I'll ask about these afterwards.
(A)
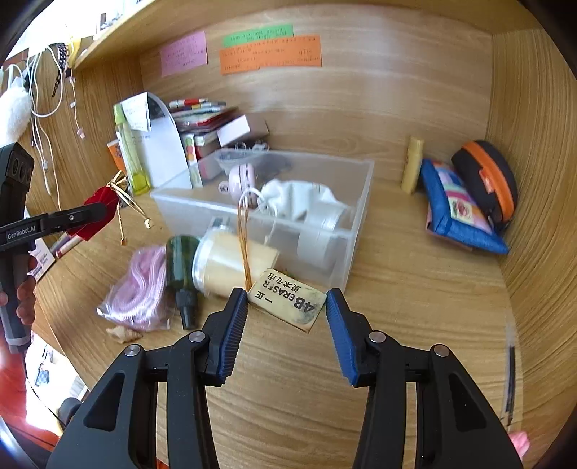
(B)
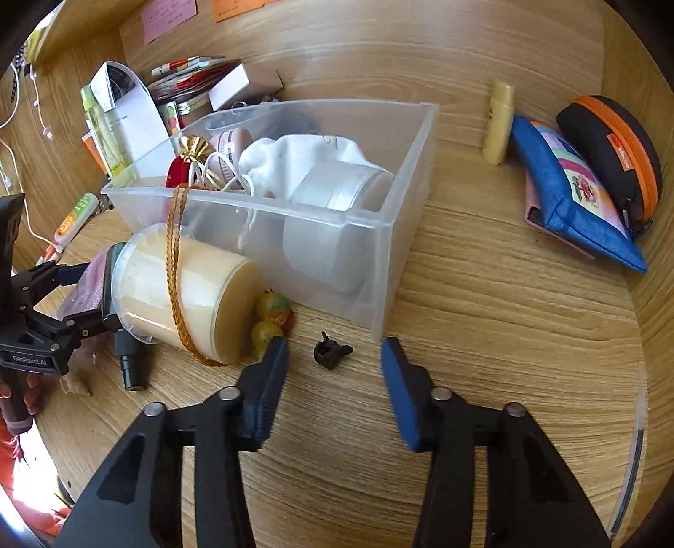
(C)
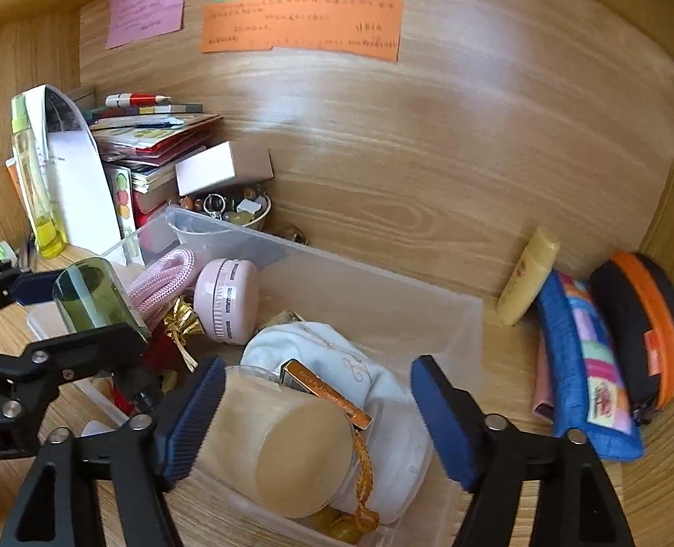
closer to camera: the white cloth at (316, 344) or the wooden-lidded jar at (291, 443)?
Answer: the wooden-lidded jar
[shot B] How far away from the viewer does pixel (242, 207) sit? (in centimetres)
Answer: 9.3 cm
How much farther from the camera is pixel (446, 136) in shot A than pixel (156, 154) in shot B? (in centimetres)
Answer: 9.1 cm
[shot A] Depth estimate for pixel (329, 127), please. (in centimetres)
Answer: 37.1 cm
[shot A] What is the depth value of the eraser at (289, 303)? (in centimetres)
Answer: 11.5 cm
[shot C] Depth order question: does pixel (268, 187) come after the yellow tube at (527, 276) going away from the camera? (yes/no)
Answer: yes
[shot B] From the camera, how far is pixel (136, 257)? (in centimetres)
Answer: 9.6 cm
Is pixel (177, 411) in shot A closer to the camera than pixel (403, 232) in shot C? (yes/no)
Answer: yes
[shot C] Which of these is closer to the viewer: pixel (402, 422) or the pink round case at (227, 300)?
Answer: pixel (402, 422)
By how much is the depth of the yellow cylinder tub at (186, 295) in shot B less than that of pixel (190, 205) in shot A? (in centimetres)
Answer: 12.7 cm
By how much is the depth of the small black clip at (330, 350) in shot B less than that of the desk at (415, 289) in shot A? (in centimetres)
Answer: 8.5 cm
